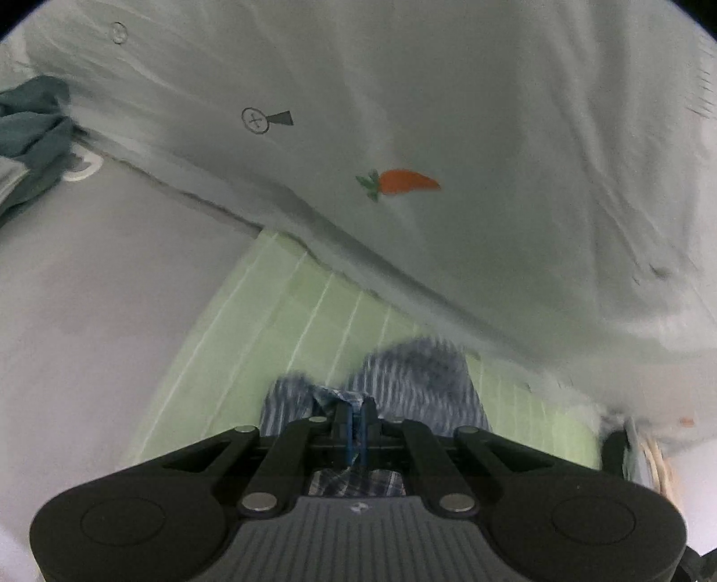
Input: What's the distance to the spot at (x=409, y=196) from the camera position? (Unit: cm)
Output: The camera is 29.4 centimetres from the spot at (x=409, y=196).
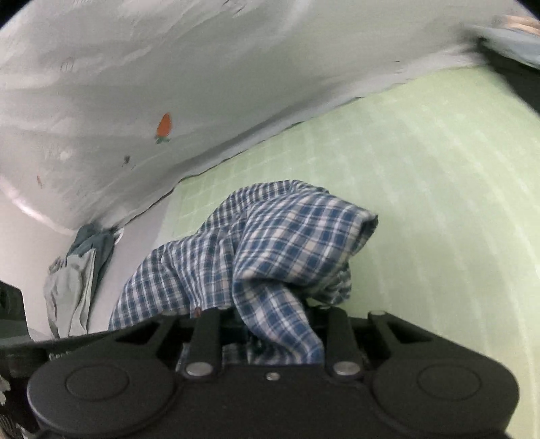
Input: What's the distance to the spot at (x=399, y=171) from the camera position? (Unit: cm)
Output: The camera is 27.7 centimetres from the spot at (x=399, y=171).
